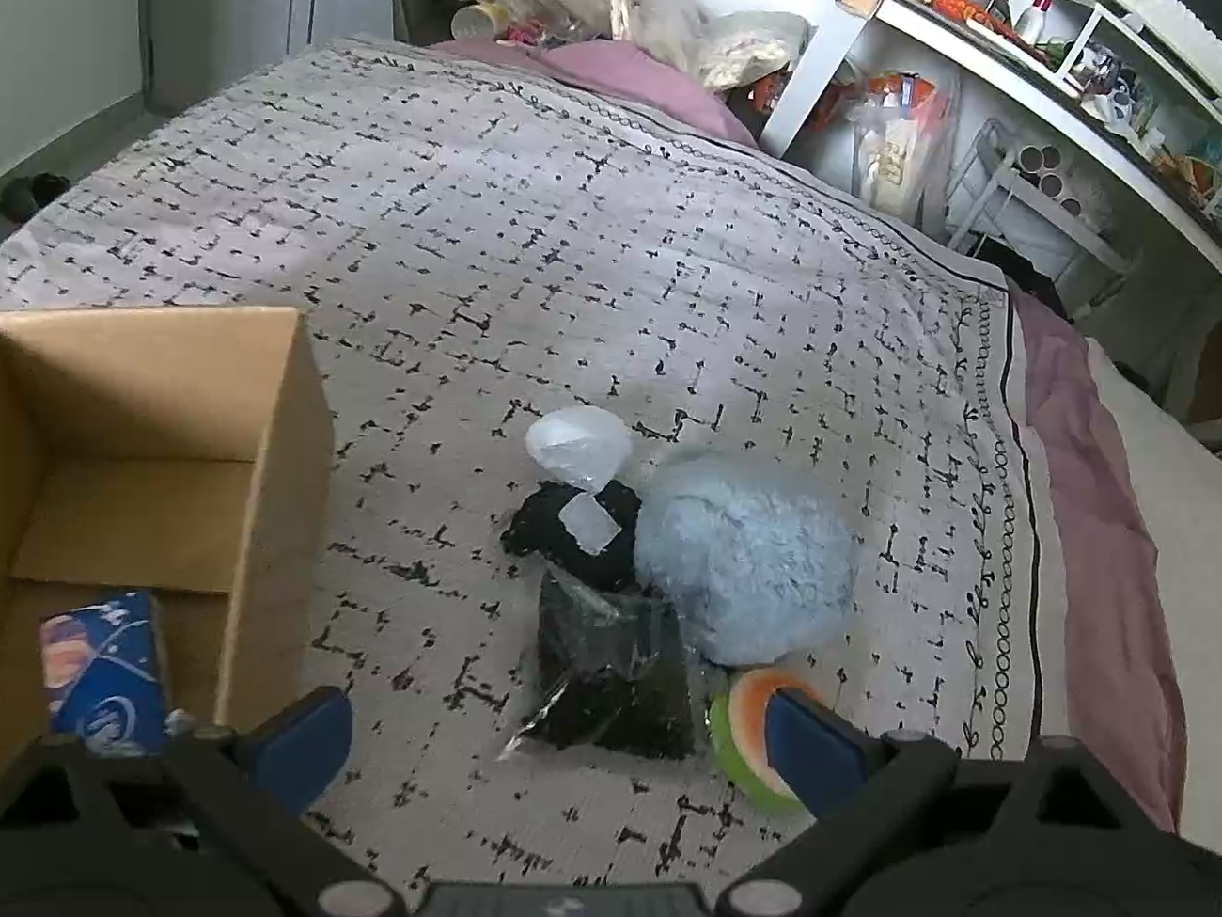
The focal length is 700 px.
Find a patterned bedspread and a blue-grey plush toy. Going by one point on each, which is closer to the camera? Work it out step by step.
Patterned bedspread: at (493, 245), depth ≈ 43.3 cm
Blue-grey plush toy: at (748, 551), depth ≈ 24.1 cm
Comparison: 24.1 < 43.3
Closer: blue-grey plush toy
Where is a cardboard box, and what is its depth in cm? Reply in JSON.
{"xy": [90, 450], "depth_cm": 27.5}
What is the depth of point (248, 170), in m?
0.435
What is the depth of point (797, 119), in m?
0.707
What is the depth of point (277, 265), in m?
0.384
